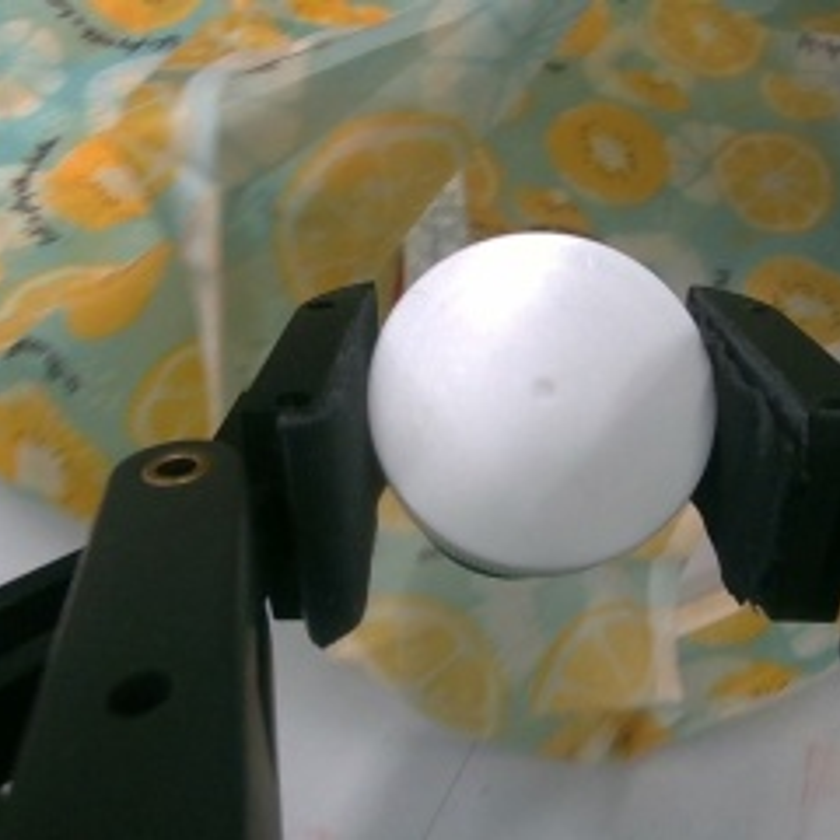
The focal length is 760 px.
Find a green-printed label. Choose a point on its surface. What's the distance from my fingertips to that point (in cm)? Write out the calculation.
Where the fingertips would meet: pixel (512, 387), depth: about 10.8 cm
Green-printed label: pixel (540, 425), depth: about 7.7 cm
Ahead = object depth - fingertip depth = 7.7 - 10.8 = -3.1 cm
Right of the fingertips: about 0.2 cm
Down from the fingertips: about 0.5 cm
Straight-line distance = sqrt(ahead^2 + right^2 + down^2) = sqrt((-3.1)^2 + 0.2^2 + 0.5^2) = 3.1 cm
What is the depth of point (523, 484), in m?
0.077
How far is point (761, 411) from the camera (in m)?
0.072
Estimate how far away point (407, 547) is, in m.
0.183
